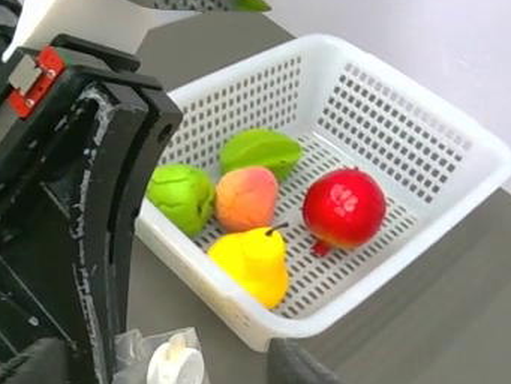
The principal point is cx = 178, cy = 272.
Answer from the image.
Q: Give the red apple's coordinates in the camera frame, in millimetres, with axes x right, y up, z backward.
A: (153, 57, -542)
